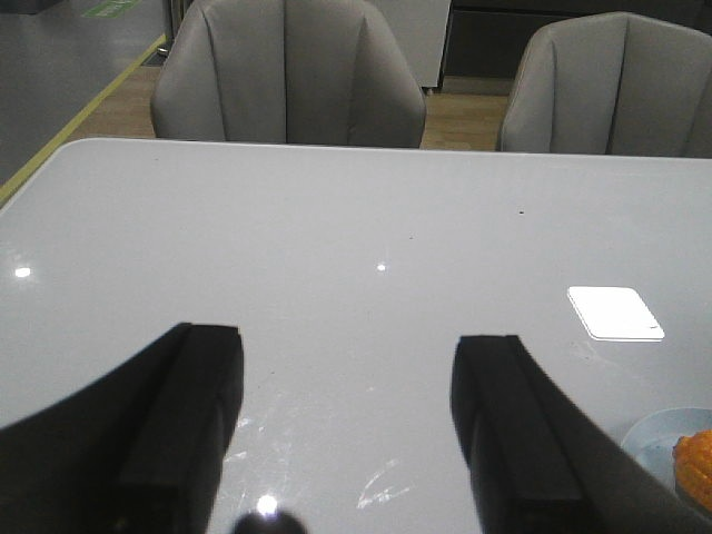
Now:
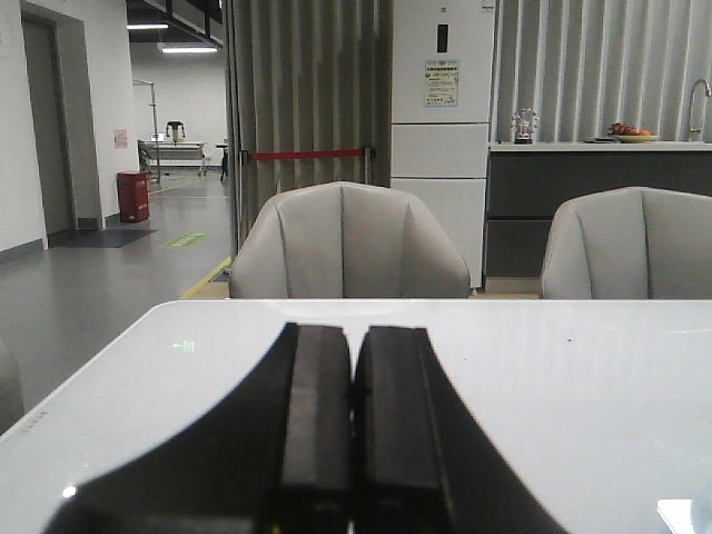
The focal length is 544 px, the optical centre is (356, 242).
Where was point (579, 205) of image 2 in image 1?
[556, 32]
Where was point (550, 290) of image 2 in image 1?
[509, 137]
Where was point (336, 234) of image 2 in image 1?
[278, 50]
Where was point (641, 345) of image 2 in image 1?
[593, 220]
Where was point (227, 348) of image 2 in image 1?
[146, 215]
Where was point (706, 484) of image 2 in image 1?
[634, 411]
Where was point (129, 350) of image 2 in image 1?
[31, 215]
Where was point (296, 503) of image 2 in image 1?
on the gripper
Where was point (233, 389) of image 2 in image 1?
on the gripper
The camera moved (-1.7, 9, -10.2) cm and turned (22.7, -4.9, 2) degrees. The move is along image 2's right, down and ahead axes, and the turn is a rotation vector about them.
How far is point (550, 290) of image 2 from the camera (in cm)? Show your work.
Match in image 1: (509, 137)
Lens distortion: small
With the camera's turn undone = (509, 137) rotated by (-22.7, 4.9, -2) degrees = (561, 349)
Shift in y = 349 - 290 = 59 px
Pixels from centre = 349 - 242 = 107 px
Depth = (focal length * move down - pixels from centre * move ahead) / shift = (544 * 9 - 107 * (-10.2)) / 59 = (4896 - (-1091.4)) / 59 = 5987.4 / 59 = 101.5 cm
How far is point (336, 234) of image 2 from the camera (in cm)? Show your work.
Match in image 1: (278, 50)
Lens distortion: small
With the camera's turn undone = (278, 50) rotated by (-22.7, 4.9, -2) degrees = (326, 276)
Shift in y = 276 - 234 = 42 px
Pixels from centre = 276 - 242 = 34 px
Depth = (focal length * move down - pixels from centre * move ahead) / shift = (544 * 9 - 34 * (-10.2)) / 42 = (4896 - (-346.8)) / 42 = 5242.8 / 42 = 124.8 cm
